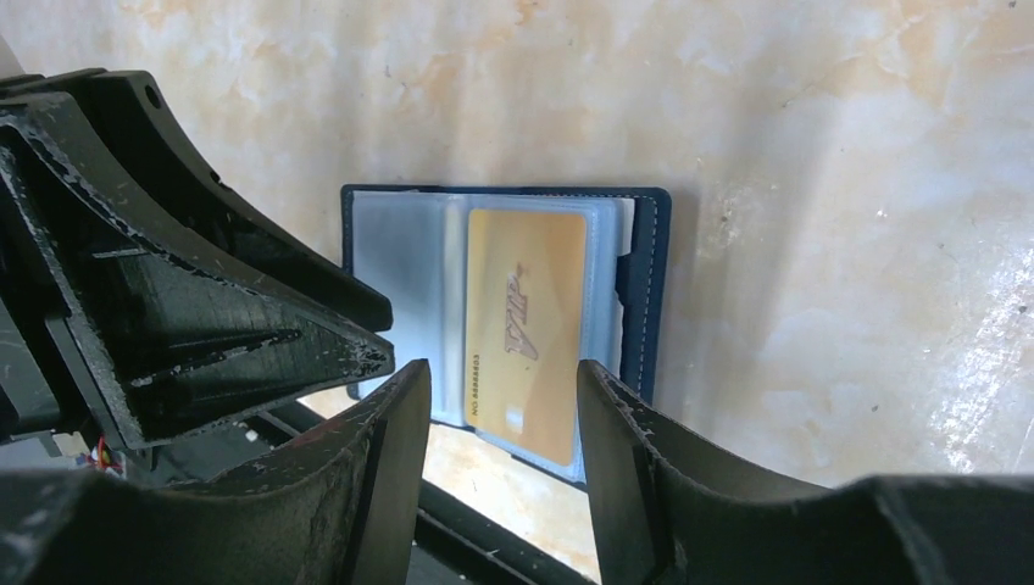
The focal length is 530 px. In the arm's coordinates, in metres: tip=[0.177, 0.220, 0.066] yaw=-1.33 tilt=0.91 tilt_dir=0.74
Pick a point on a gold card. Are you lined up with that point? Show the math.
Gold card: pixel (526, 244)
Where the gripper would land, going straight down: (558, 348)
Gap right in the image ~ -0.013 m
Gap up in the image ~ 0.035 m
Image right, in the arm's axes = (cos(yaw), sin(yaw)) = (cos(-1.33), sin(-1.33)) = (0.238, -0.971)
Image up, in the arm's axes = (-sin(yaw), cos(yaw)) = (0.971, 0.238)
Move = gap right * image right + gap up * image up = -0.013 * (0.238, -0.971) + 0.035 * (0.971, 0.238) = (0.031, 0.021) m
Goal = tip + move = (0.177, 0.220) + (0.031, 0.021) = (0.208, 0.241) m
Length of the move = sqrt(0.031**2 + 0.021**2) = 0.037 m
Lined up (within 0.02 m)? 0.037 >= 0.02, so no
